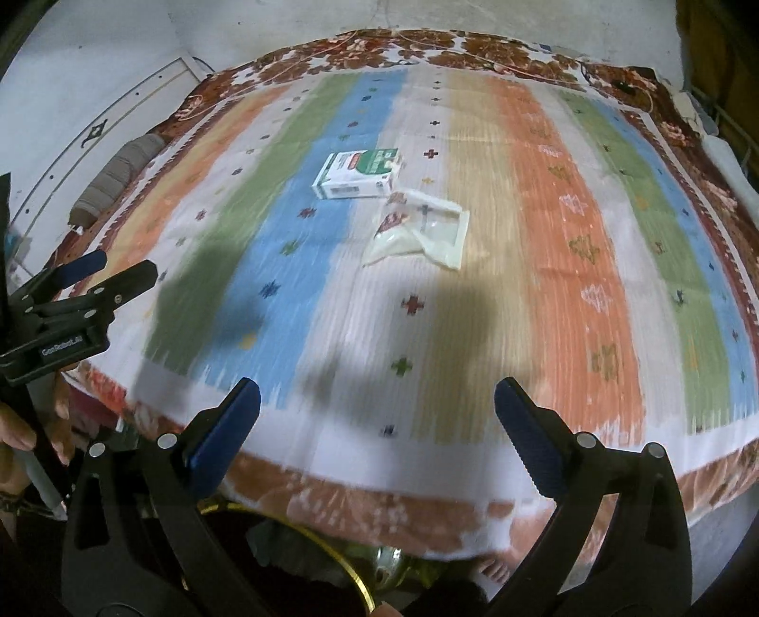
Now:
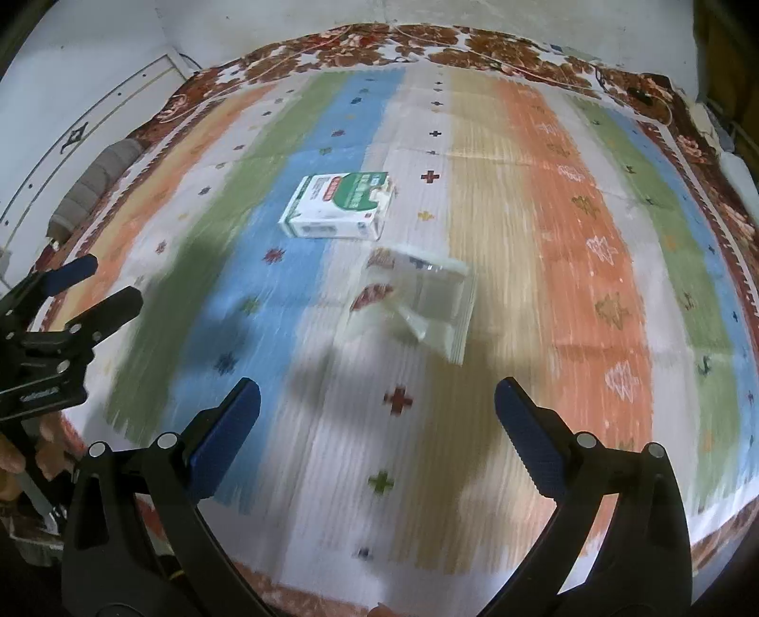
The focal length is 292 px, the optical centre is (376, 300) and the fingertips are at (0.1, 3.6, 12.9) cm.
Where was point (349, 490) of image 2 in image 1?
[375, 374]
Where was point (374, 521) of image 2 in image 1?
[396, 400]
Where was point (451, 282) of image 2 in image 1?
[450, 217]
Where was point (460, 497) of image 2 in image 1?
[468, 371]
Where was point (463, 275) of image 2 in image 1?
[459, 212]
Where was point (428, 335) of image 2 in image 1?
[433, 250]
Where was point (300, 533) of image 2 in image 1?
[331, 420]
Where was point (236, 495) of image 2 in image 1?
[274, 392]
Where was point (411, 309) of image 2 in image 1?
[420, 231]
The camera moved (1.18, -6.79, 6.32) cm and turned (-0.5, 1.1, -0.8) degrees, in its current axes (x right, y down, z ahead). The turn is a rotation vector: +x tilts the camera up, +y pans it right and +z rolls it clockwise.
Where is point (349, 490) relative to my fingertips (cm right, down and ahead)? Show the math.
Match in image 1: (375, 374)
Lens distortion: too large to triangulate
Depth by eye ≈ 16.1 cm
Right of the camera ≈ -1.8 cm
Down from the camera ≈ 12.4 cm
From the fingertips = (right, down, depth) − fingertips = (-1.8, 12.4, 16.1) − (0.1, 3.6, 12.9) = (-1.9, 8.8, 3.2) cm
Would closing now pinch that exact spot? no
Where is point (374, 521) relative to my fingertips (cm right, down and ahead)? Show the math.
Match in image 1: (396, 400)
Lens distortion: too large to triangulate
Depth by eye ≈ 14.7 cm
Right of the camera ≈ -0.2 cm
Down from the camera ≈ 14.1 cm
From the fingertips = (right, down, depth) − fingertips = (-0.2, 14.1, 14.7) − (0.1, 3.6, 12.9) = (-0.3, 10.5, 1.8) cm
Would closing now pinch that exact spot? no
